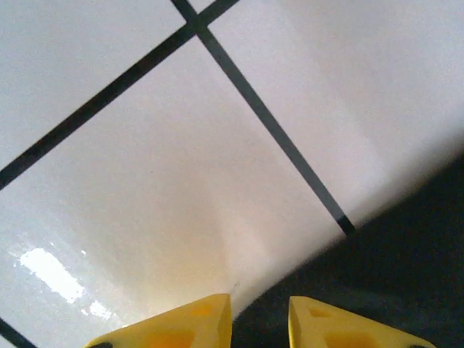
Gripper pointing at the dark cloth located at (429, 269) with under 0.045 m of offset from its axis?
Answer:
no
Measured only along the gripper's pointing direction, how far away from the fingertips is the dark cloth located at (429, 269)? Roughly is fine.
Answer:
approx. 0.02 m
